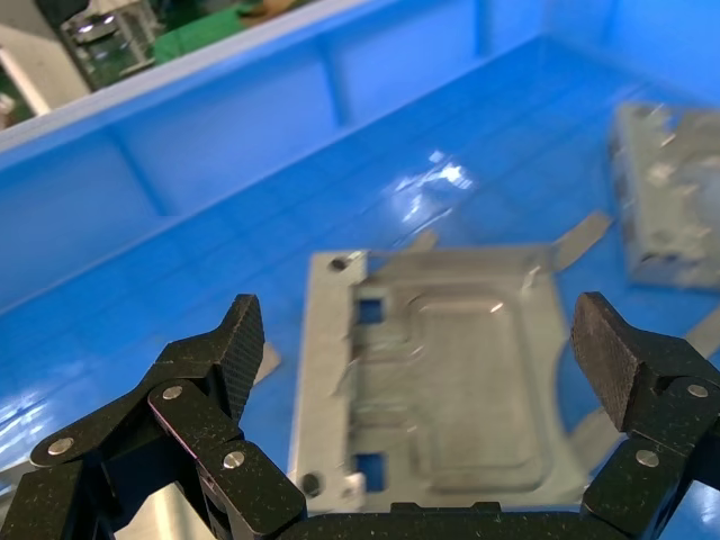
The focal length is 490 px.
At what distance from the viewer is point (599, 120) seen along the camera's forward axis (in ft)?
1.037

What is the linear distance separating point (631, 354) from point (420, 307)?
0.421 feet

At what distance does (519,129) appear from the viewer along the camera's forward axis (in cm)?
32.1

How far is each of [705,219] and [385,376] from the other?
0.598 ft

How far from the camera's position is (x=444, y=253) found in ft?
0.813

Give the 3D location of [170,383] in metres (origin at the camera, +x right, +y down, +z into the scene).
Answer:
(-0.042, 0.025, 0.110)

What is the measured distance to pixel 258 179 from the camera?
31.9 cm

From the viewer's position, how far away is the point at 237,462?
8.6 centimetres

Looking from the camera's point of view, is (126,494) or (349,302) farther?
(349,302)

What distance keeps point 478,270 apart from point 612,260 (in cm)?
7.2

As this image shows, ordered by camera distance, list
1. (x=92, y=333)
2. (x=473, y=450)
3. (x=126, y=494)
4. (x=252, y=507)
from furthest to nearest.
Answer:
(x=92, y=333)
(x=473, y=450)
(x=126, y=494)
(x=252, y=507)

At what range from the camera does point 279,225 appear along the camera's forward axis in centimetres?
29.2

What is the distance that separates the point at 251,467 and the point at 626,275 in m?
0.220

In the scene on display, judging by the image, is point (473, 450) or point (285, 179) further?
point (285, 179)

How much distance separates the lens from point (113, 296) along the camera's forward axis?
0.899 ft

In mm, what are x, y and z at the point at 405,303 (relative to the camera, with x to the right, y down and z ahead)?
(23, 16, 241)

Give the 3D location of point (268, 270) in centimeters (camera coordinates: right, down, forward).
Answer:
(-5.0, 0.0, 27.1)

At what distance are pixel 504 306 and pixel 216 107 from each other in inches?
7.41

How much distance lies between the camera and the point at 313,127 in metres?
0.319

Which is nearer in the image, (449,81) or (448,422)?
(448,422)

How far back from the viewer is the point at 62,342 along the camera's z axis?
25.7 centimetres

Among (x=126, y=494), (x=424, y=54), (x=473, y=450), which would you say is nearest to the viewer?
(x=126, y=494)

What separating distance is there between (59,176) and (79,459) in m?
0.202
